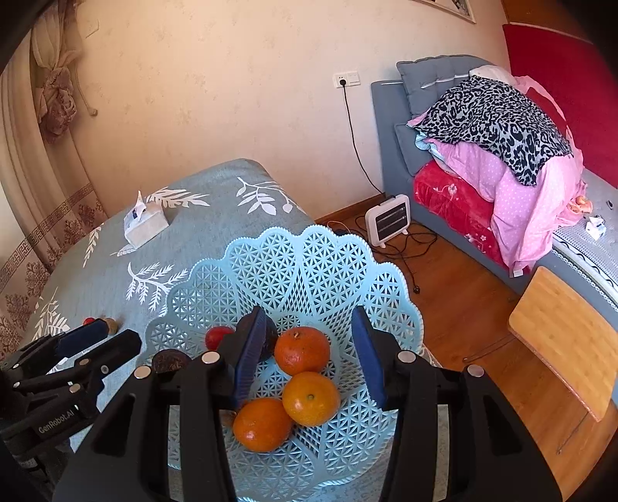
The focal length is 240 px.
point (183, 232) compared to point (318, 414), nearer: point (318, 414)
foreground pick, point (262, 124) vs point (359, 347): point (359, 347)
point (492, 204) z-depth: 83 cm
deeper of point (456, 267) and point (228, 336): point (456, 267)
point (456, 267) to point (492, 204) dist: 40 cm
